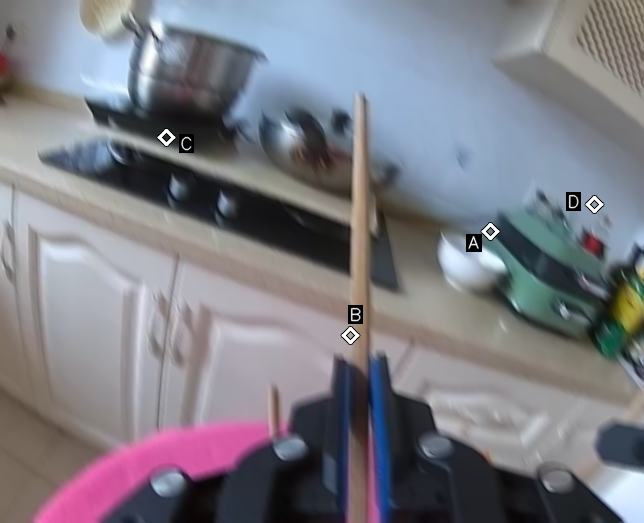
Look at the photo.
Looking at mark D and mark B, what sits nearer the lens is mark B.
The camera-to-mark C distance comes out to 67.7 centimetres.
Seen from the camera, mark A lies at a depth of 106.0 centimetres.
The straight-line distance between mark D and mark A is 39.3 centimetres.
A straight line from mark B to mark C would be 49.5 centimetres long.
